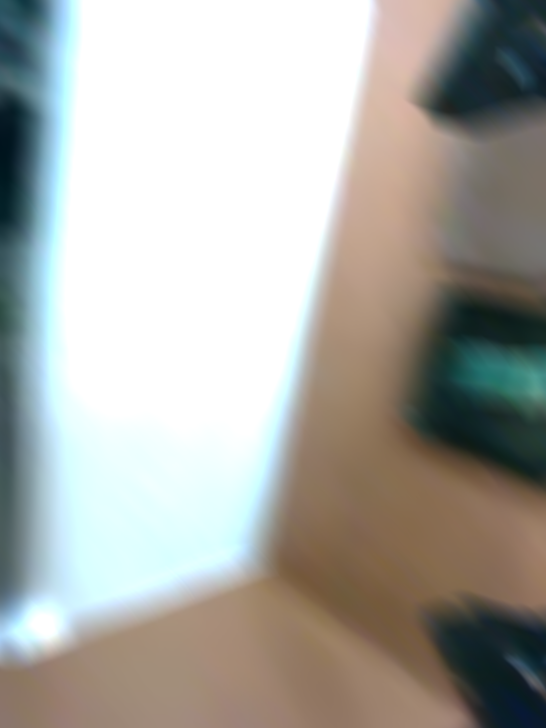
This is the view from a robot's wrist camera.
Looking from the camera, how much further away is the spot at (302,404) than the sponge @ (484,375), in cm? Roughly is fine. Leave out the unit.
22
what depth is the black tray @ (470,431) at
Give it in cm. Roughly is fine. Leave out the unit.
60
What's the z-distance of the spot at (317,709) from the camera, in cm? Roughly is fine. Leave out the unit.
59
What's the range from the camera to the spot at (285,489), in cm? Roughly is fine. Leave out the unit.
82
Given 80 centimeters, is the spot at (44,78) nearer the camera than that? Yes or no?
yes
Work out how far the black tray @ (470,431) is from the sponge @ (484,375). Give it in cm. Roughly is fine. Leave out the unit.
7
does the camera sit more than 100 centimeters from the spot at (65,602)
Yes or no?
no
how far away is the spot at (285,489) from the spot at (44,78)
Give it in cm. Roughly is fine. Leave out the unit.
65
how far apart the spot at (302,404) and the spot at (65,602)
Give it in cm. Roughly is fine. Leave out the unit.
43
